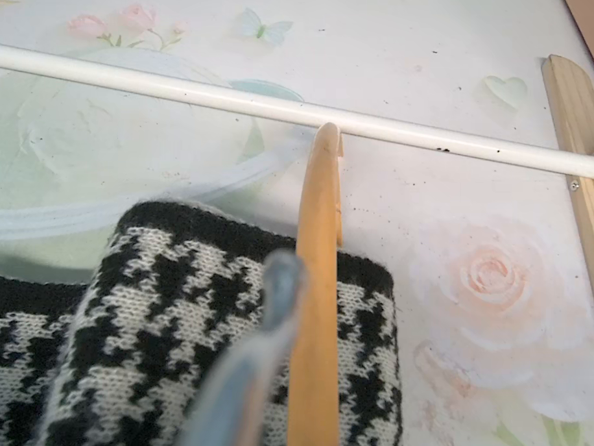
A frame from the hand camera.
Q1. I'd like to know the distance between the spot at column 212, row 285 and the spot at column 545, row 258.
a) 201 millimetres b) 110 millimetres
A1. a

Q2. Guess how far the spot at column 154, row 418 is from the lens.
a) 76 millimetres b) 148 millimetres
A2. b

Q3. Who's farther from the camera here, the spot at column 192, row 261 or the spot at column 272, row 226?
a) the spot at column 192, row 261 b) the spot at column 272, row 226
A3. b

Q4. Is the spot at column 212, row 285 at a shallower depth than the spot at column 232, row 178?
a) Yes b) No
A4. a

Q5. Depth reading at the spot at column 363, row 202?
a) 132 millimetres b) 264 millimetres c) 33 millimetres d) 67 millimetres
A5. b

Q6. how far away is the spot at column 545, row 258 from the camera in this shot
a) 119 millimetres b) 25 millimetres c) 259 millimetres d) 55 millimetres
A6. c

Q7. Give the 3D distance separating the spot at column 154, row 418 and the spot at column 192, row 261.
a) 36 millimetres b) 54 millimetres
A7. b

